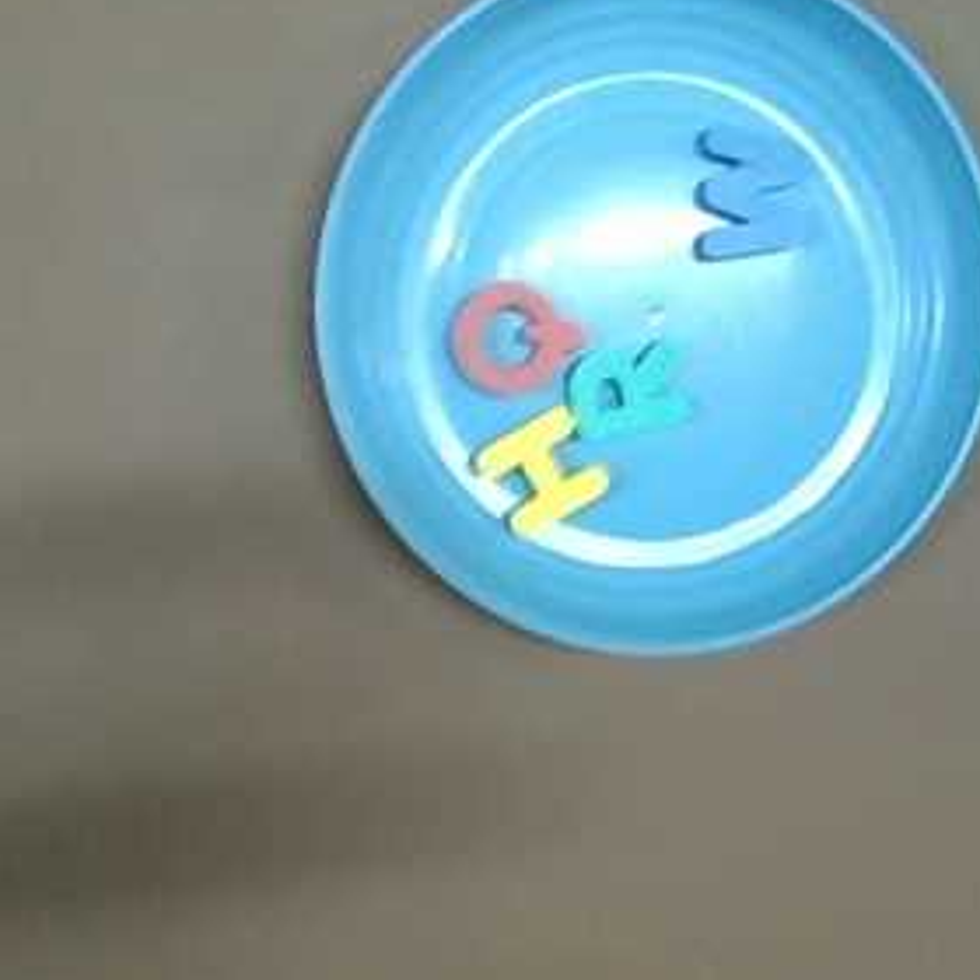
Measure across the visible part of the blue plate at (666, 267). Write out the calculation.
Actual size ≈ 19.5 cm
Edge pixels: (352, 454), (969, 146)
Apparent size = √((969 - 352)² + (454 - 146)²) = 690 px
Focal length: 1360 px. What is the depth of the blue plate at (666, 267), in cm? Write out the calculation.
Distance = focal length × actual size / apparent size = 1360 × 19.5 / 690 = 38.4 cm
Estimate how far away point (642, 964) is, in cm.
43.6
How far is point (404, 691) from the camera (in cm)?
41.2
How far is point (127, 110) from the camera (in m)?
0.37
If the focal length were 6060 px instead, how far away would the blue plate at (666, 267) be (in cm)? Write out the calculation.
Distance = focal length × actual size / apparent size = 6060 × 19.5 / 690 = 171.3 cm
